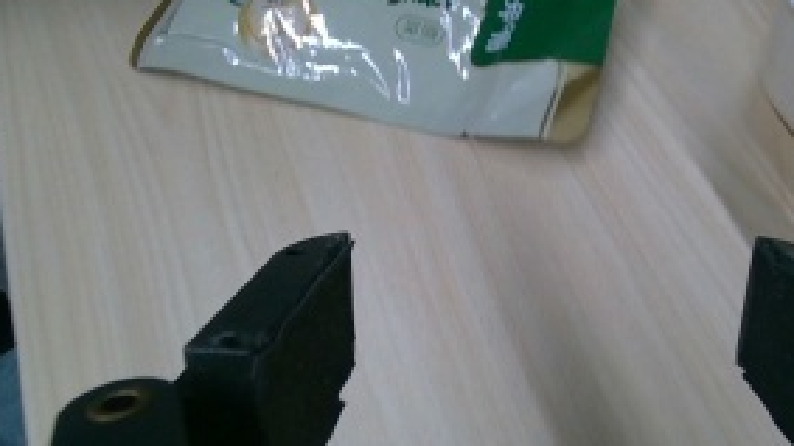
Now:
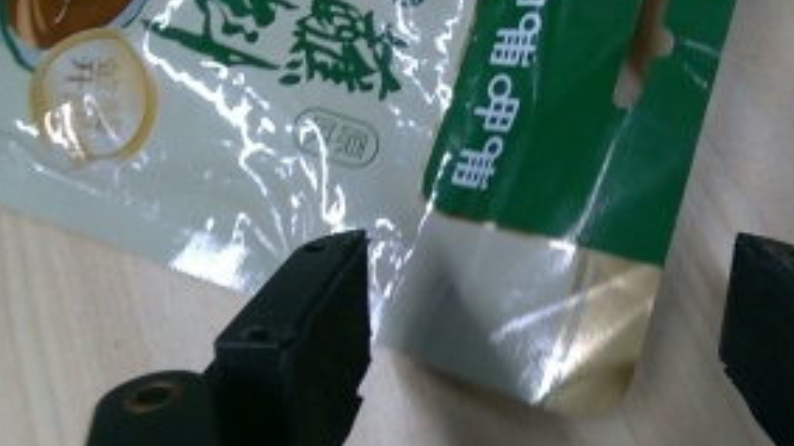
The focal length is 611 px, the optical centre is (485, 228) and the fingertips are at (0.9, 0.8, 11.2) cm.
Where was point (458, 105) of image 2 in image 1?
[489, 12]
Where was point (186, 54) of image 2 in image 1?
out of view
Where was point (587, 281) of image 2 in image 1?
[563, 78]
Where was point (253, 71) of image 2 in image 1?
out of view
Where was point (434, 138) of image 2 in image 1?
[477, 29]
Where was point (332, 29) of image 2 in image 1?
out of view
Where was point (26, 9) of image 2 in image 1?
out of view
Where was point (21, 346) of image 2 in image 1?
[217, 184]
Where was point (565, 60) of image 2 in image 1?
out of view
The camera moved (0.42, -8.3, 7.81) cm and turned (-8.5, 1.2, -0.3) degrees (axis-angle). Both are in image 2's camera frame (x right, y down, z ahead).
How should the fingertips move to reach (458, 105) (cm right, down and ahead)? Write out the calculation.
Match in image 1: (489, 12)
Lens distortion: small
With the camera's turn undone = (489, 12) rotated by (8.5, -1.2, 0.3) degrees = (477, -96)
Parallax in y = -96 - 105 = -201 px
Pixels from centre = -96 - 228 = -324 px
Depth = (focal length × move down - pixels from centre × move ahead) / parallax = (611 × (-8.3) - (-324) × 7.81) / (-201) = (-5071.3 - (-2530.44)) / (-201) = -2540.86 / (-201) = 12.6 cm
Right of the camera = (x - centre x) × depth / focal length = (458 - 485) × 12.6 / 611 = -0.6 cm
Down from the camera = (y - centre y) × depth / focal length = (105 - 228) × 12.6 / 611 = -2.5 cm
Offset = (right, down, depth) - fingertips = (-0.6, -2.5, 12.6) - (0.9, 0.8, 11.2) = (-1.5, -3.3, 1.4) cm
Would closing now pinch that exact spot? no
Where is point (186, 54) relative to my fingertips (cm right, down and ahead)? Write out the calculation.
Match in image 1: out of view, so can't triangulate
Depth ≈ 12.5 cm
Right of the camera = (x - centre x) × depth / focal length = (186 - 485) × 12.5 / 611 = -6.1 cm
Down from the camera = (y - centre y) × depth / focal length = (54 - 228) × 12.5 / 611 = -3.6 cm
Offset = (right, down, depth) - fingertips = (-6.1, -3.6, 12.5) - (0.9, 0.8, 11.2) = (-7.0, -4.4, 1.3) cm
Would closing now pinch that exact spot? no
